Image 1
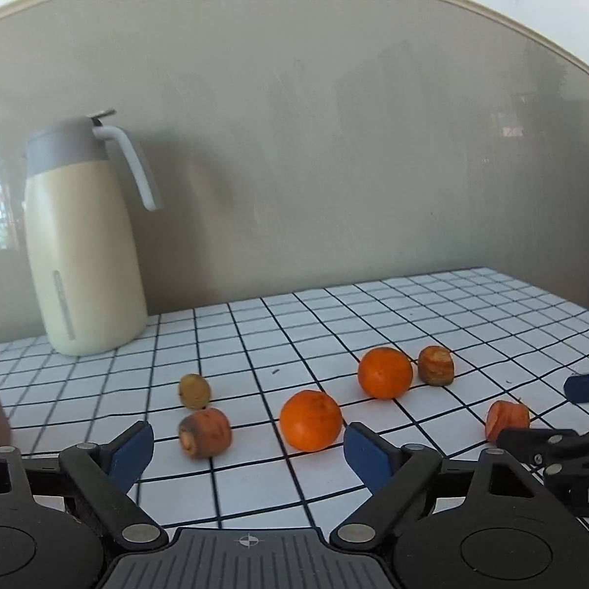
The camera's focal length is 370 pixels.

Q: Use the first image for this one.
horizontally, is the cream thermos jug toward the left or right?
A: Left
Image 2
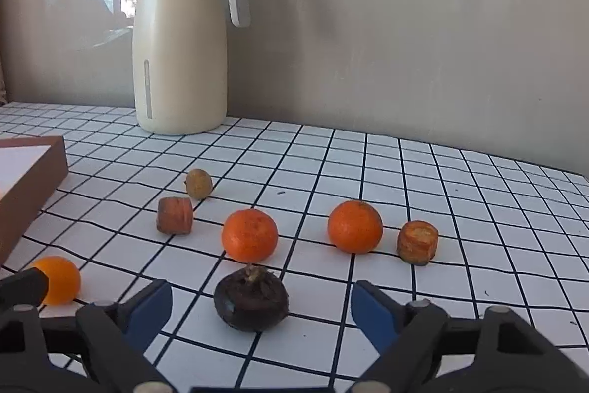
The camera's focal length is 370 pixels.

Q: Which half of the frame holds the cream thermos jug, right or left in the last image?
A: Left
